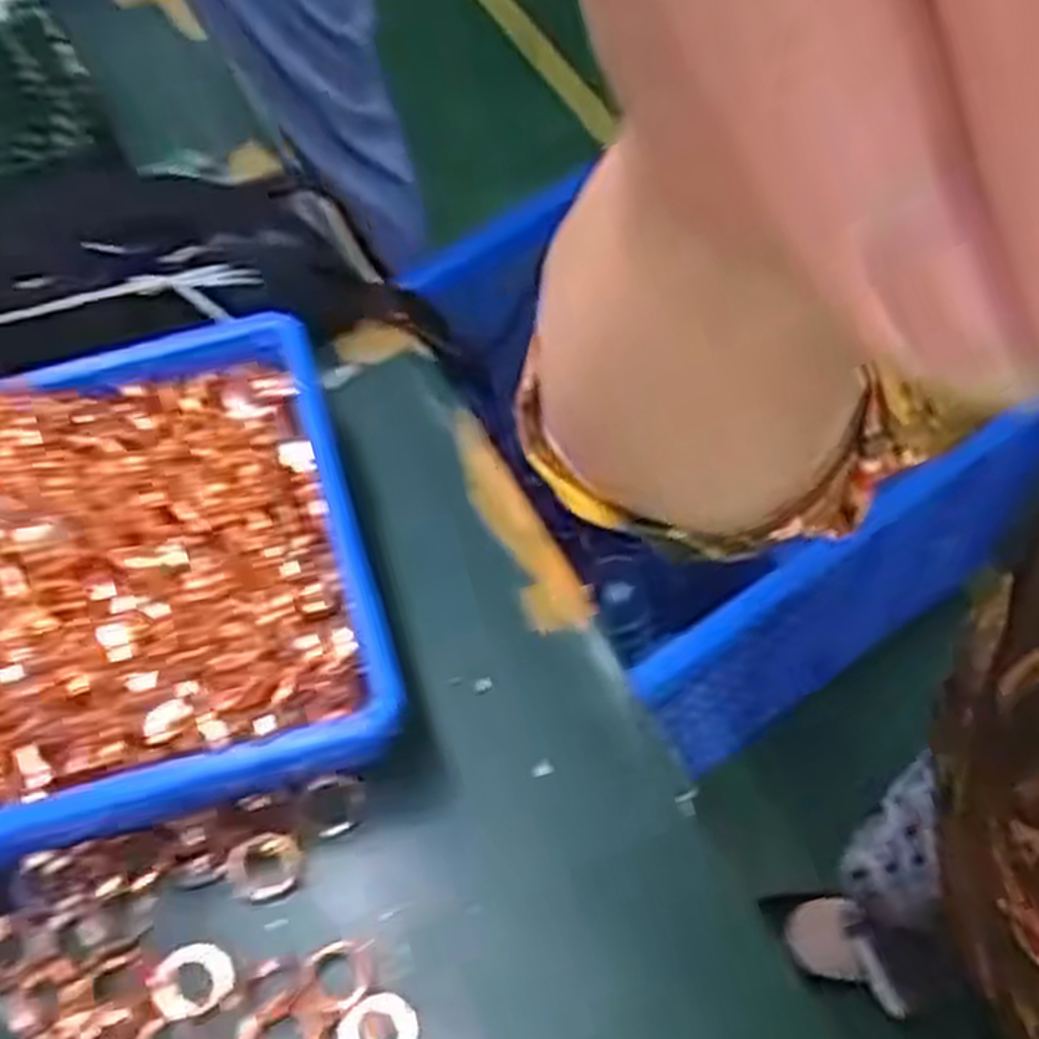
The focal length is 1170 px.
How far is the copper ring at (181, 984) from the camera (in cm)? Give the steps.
Edges: (147, 982), (236, 982)
Physical size ≈ 3.8 cm
Apparent size = 236 - 147 = 89 px
Distance = focal length * physical size / apparent size = 1170 * 3.8 / 89 = 50.0 cm
